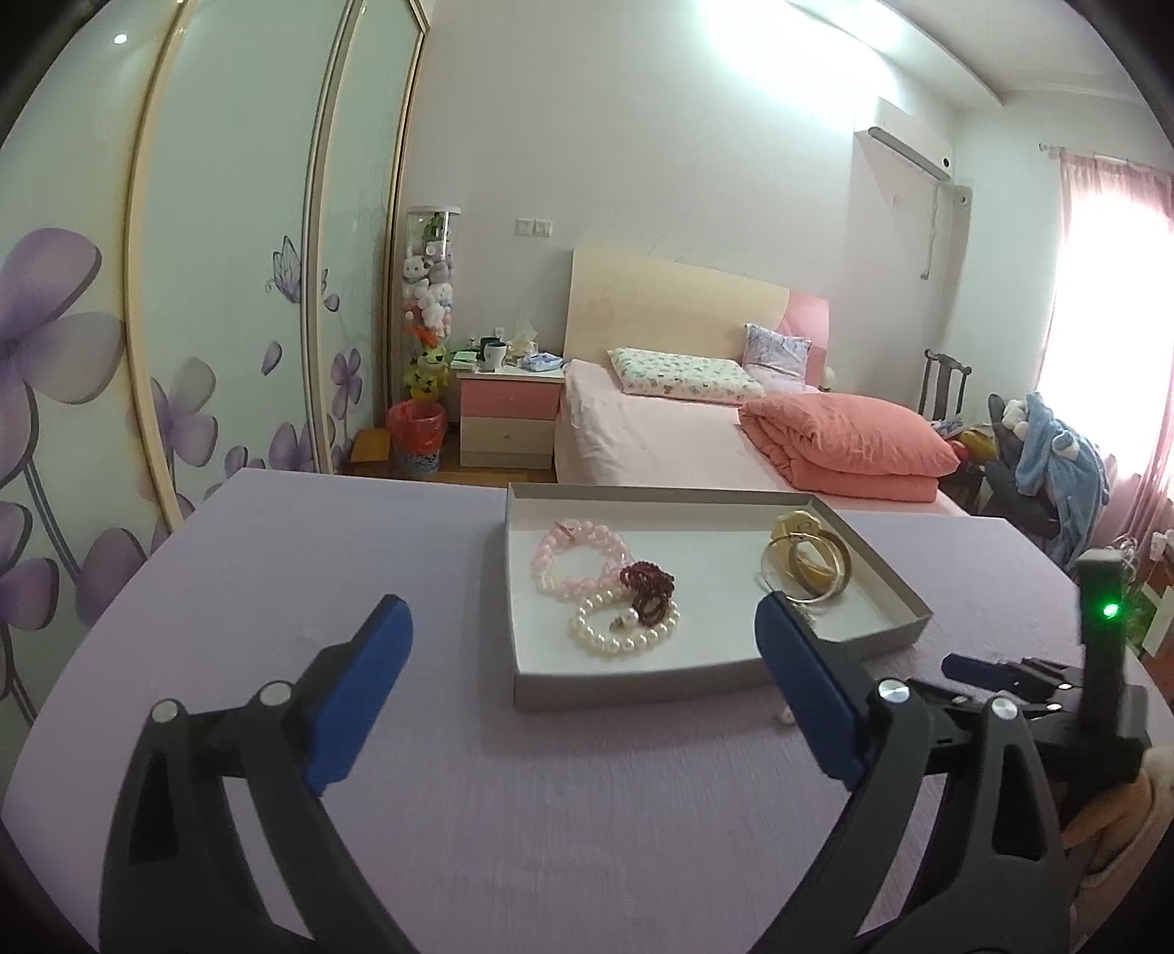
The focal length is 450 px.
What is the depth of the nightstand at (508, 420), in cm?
206.1
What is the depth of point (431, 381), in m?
1.952
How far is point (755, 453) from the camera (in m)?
1.461
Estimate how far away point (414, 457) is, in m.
1.802
